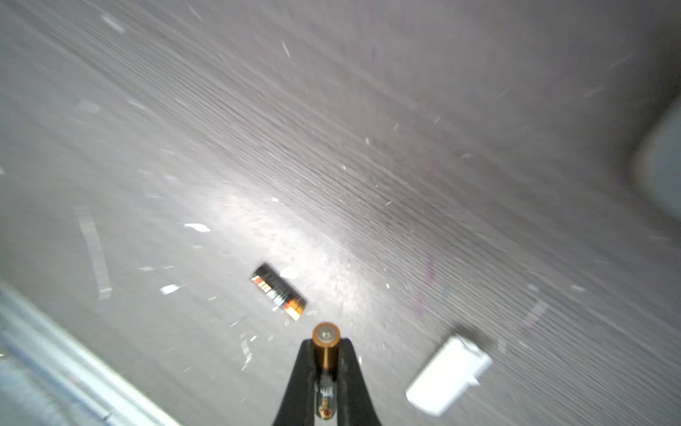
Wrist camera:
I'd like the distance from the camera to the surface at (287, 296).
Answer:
The camera is 0.167 metres from the surface at (287, 296).
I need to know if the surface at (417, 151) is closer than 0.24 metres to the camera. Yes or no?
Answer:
yes
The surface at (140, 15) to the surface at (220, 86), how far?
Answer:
Best guess: 0.067 metres.
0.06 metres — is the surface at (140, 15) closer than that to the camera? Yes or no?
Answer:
no
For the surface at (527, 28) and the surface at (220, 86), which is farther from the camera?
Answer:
The more distant is the surface at (220, 86).
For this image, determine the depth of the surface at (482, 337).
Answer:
Somewhere near 0.151 metres.
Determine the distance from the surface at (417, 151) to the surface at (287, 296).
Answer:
The distance is about 0.122 metres.
